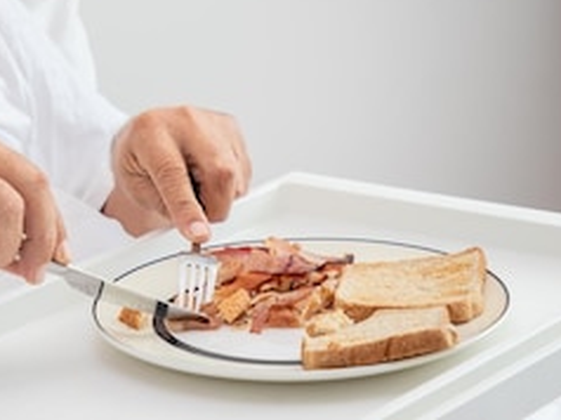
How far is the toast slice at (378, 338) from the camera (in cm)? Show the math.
Edge pixels: (300, 353), (455, 326)
Physical size ≈ 9.6 cm
Size in the image = √((455 − 300)² + (353 − 326)²) = 157 px
Focal length ≈ 3260 px
Depth = focal length × physical size / size in the image = 3260 × 9.6 / 157 = 199.3 cm
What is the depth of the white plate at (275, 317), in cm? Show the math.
Edge pixels: (91, 306), (508, 306)
Physical size ≈ 26.3 cm
Size in the image = 508 − 91 = 417 px
Depth = focal length × physical size / size in the image = 3260 × 26.3 / 417 = 205.6 cm
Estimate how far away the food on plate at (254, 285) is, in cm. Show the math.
Edge pixels: (179, 275), (334, 293)
Physical size ≈ 10.3 cm
Size in the image = √((334 − 179)² + (293 − 275)²) = 156 px
Depth = focal length × physical size / size in the image = 3260 × 10.3 / 156 = 215.2 cm
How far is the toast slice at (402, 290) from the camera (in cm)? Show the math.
Edge pixels: (334, 302), (485, 282)
Physical size ≈ 9.9 cm
Size in the image = √((485 − 334)² + (302 − 282)²) = 152 px
Depth = focal length × physical size / size in the image = 3260 × 9.9 / 152 = 212.3 cm
